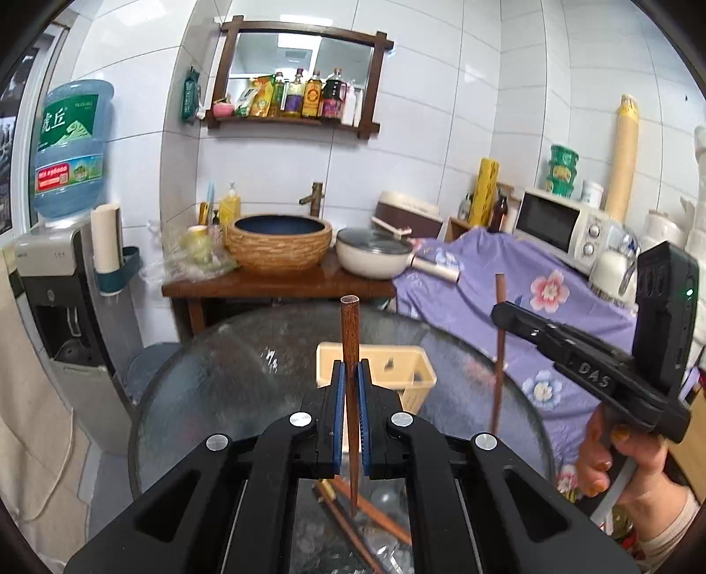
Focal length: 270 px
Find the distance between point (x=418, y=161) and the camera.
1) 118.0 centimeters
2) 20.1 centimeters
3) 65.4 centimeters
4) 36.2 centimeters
1
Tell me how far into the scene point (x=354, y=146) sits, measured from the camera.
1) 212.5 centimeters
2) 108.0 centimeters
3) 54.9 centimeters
2
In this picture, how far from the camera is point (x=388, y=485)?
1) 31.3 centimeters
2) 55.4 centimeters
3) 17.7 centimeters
1
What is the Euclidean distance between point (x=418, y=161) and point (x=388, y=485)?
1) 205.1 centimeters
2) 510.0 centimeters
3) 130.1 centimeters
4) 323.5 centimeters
3
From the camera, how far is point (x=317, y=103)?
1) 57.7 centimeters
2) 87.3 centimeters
2
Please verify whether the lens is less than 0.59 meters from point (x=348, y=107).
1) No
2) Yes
1
